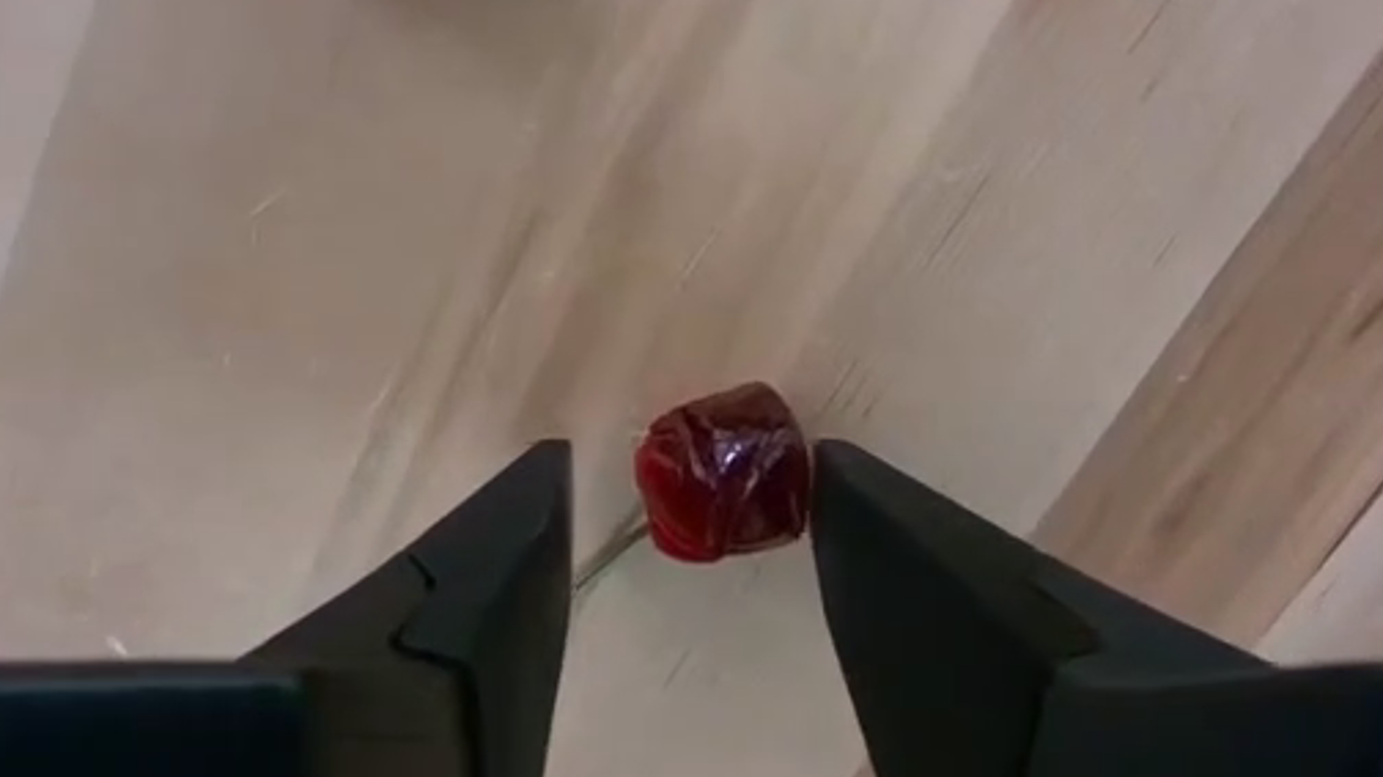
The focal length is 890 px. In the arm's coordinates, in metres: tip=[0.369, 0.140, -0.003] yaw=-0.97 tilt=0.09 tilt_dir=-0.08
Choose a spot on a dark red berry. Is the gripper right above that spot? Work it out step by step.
Dark red berry: at (720, 470)
Where the gripper would land: (707, 486)
Offset right in the picture ~ 0.001 m
Offset up in the picture ~ 0.004 m
Picture right, in the arm's axes = (cos(yaw), sin(yaw)) = (cos(-0.97), sin(-0.97)) = (0.565, -0.825)
Picture up, in the arm's axes = (-sin(yaw), cos(yaw)) = (0.825, 0.565)
Move = offset right * picture right + offset up * picture up = 0.001 * (0.565, -0.825) + 0.004 * (0.825, 0.565) = (0.004, 0.001) m
Target = tip + move = (0.369, 0.140) + (0.004, 0.001) = (0.373, 0.141) m
Length of the move = sqrt(0.004**2 + 0.001**2) = 0.004 m
Lined up (within 0.02 m)? 0.004 < 0.02, so yes
